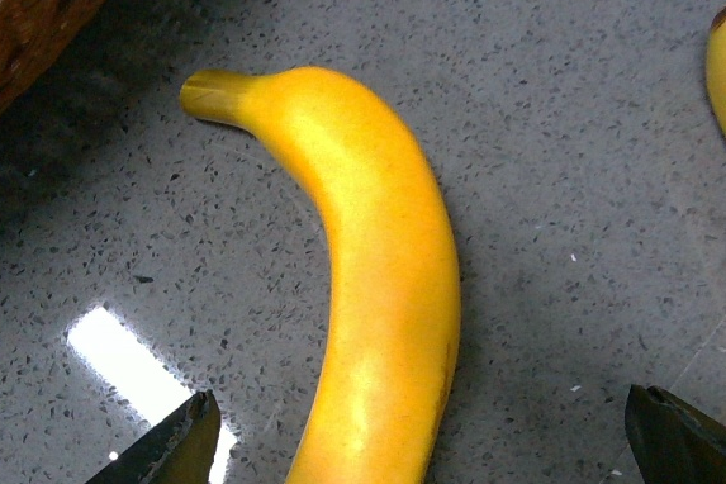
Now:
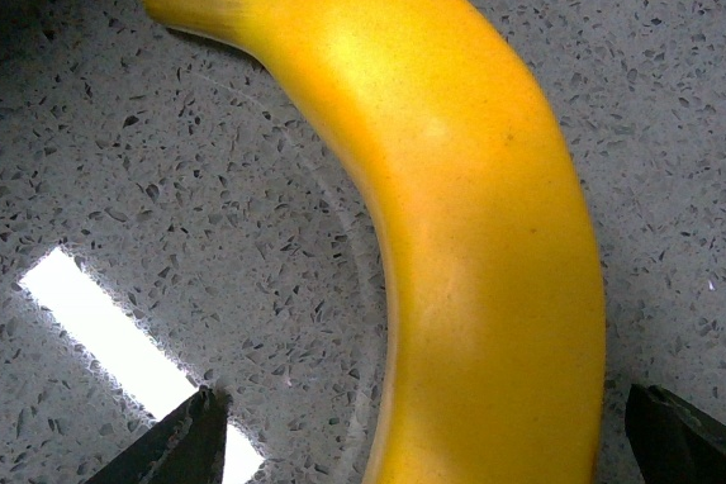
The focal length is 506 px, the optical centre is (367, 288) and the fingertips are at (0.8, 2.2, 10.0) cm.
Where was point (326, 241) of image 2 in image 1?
[300, 243]
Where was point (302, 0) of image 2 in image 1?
[272, 97]
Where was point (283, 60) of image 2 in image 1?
[263, 133]
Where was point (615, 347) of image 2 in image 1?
[503, 304]
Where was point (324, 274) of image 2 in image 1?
[300, 265]
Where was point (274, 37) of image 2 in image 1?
[258, 119]
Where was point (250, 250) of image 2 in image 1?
[251, 252]
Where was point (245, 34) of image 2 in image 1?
[241, 119]
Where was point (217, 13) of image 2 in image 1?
[225, 108]
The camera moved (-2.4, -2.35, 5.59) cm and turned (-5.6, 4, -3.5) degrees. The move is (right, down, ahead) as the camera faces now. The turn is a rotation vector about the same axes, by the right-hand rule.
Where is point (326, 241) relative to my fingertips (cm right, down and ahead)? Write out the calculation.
Match in image 1: (300, 243)
Lens distortion: small
With the camera's turn undone = (300, 243) rotated by (5.6, -4, 3.5) degrees = (267, 186)
Disparity in x = 267 - 326 = -59 px
Pixels from centre = 267 - 367 = -100 px
Depth = (focal length × move right - pixels from centre × move ahead) / disparity = (506 × (-2.4) - (-100) × 5.59) / (-59) = (-1214.4 - (-559)) / (-59) = -655.4 / (-59) = 11.1 cm
Right of the camera = (x - centre x) × depth / focal length = (326 - 367) × 11.1 / 506 = -0.9 cm
Down from the camera = (y - centre y) × depth / focal length = (241 - 288) × 11.1 / 506 = -1.0 cm
Offset = (right, down, depth) - fingertips = (-0.9, -1.0, 11.1) - (0.8, 2.2, 10.0) = (-1.7, -3.2, 1.1) cm
Would closing now pinch that exact spot? no
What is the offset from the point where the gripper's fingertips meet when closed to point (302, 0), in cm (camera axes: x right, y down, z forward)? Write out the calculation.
Match in image 1: (272, 97)
Lens distortion: small
With the camera's turn undone = (272, 97) rotated by (5.6, -4, 3.5) degrees = (244, 28)
Disparity in x = 244 - 302 = -58 px
Pixels from centre = 244 - 367 = -123 px
Depth = (focal length × move right - pixels from centre × move ahead) / disparity = (506 × (-2.4) - (-123) × 5.59) / (-58) = (-1214.4 - (-687.57)) / (-58) = -526.83 / (-58) = 9.1 cm
Right of the camera = (x - centre x) × depth / focal length = (302 - 367) × 9.1 / 506 = -1.2 cm
Down from the camera = (y - centre y) × depth / focal length = (0 - 288) × 9.1 / 506 = -5.2 cm
Offset = (right, down, depth) - fingertips = (-1.2, -5.2, 9.1) - (0.8, 2.2, 10.0) = (-2.0, -7.4, -0.9) cm
Would closing now pinch that exact spot? no
